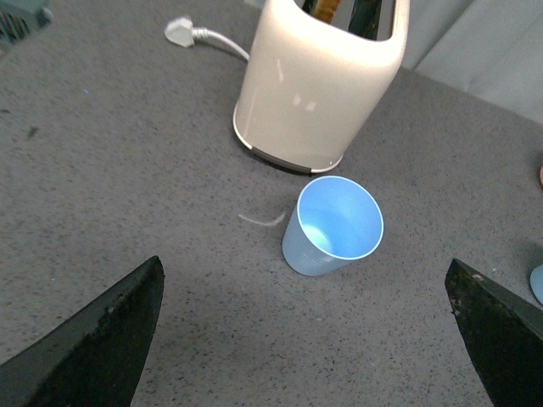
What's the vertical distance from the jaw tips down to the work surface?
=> The tips are 21.4 cm up.
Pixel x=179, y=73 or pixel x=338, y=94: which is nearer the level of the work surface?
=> Pixel x=179, y=73 is lower.
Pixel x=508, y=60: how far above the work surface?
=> Its height is 7.3 cm.
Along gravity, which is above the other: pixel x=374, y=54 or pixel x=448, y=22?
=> It's pixel x=374, y=54.
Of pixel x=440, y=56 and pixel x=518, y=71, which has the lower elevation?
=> Pixel x=440, y=56 is lower.
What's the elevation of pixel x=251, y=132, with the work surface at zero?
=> It's 4.1 cm up.
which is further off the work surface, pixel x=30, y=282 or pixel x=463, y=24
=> It's pixel x=463, y=24.
